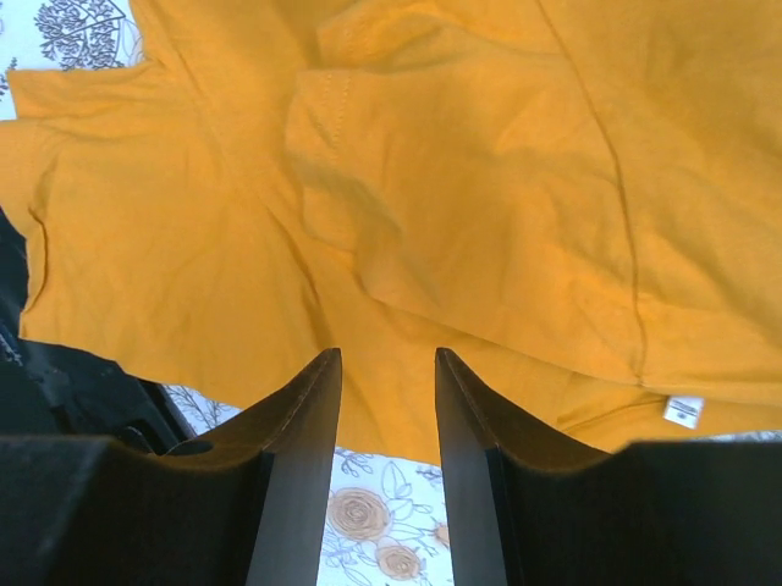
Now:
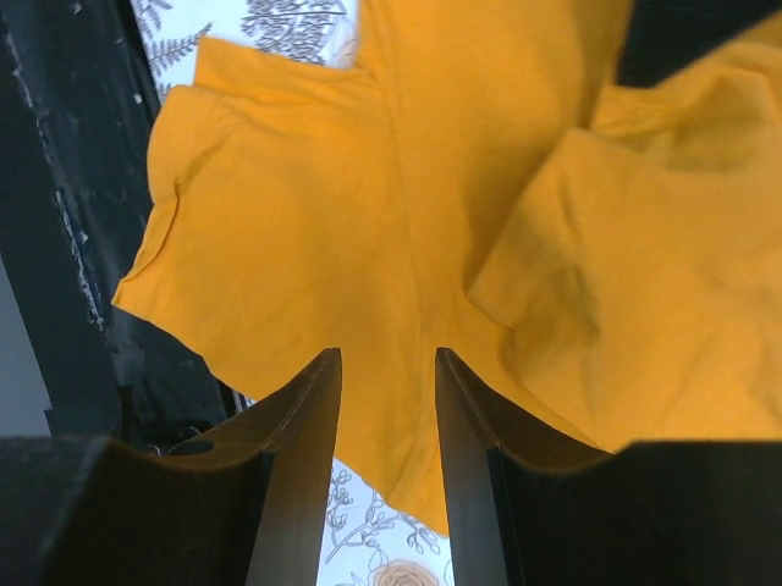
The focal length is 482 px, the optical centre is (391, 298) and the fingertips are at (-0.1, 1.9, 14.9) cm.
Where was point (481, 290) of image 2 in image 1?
[313, 226]
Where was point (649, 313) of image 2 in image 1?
[443, 200]
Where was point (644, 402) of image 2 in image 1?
[480, 281]
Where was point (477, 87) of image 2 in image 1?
[248, 50]
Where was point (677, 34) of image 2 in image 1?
out of view
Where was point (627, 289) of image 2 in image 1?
[413, 186]
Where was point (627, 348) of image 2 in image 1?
[437, 237]
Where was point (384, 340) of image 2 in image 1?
[257, 294]
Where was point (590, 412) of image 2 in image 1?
[437, 304]
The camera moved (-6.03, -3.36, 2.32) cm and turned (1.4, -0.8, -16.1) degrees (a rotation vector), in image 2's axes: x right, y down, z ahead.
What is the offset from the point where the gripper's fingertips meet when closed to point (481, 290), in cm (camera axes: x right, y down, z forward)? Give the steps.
In image 1: (313, 226)
Lens distortion: small
With the camera's turn undone = (313, 226) rotated by (-1.4, 0.8, 16.1) degrees = (341, 220)
Parallax in x = 341 - 481 = -140 px
Pixels from centre = 341 - 391 = -50 px
Depth = (focal length * move right - pixels from centre * move ahead) / parallax = (482 * (-6.03) - (-50) * 2.32) / (-140) = (-2906.46 - (-116)) / (-140) = -2790.46 / (-140) = 19.9 cm
Right of the camera = (x - centre x) * depth / focal length = (481 - 391) * 19.9 / 482 = 3.7 cm
Down from the camera = (y - centre y) * depth / focal length = (290 - 298) * 19.9 / 482 = -0.3 cm
Offset = (right, down, depth) - fingertips = (3.7, -0.3, 19.9) - (-0.1, 1.9, 14.9) = (3.8, -2.2, 5.0) cm
Would closing now pinch that exact spot? no
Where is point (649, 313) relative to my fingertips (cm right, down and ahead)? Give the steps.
In image 1: (443, 200)
Lens distortion: small
With the camera's turn undone = (443, 200) rotated by (-1.4, 0.8, 16.1) degrees = (473, 231)
Parallax in x = 473 - 649 = -176 px
Pixels from centre = 473 - 391 = 82 px
Depth = (focal length * move right - pixels from centre * move ahead) / parallax = (482 * (-6.03) - 82 * 2.32) / (-176) = (-2906.46 - 190.24) / (-176) = -3096.7 / (-176) = 17.6 cm
Right of the camera = (x - centre x) * depth / focal length = (649 - 391) * 17.6 / 482 = 9.4 cm
Down from the camera = (y - centre y) * depth / focal length = (313 - 298) * 17.6 / 482 = 0.5 cm
Offset = (right, down, depth) - fingertips = (9.4, 0.5, 17.6) - (-0.1, 1.9, 14.9) = (9.5, -1.4, 2.7) cm
Would closing now pinch that exact spot? no
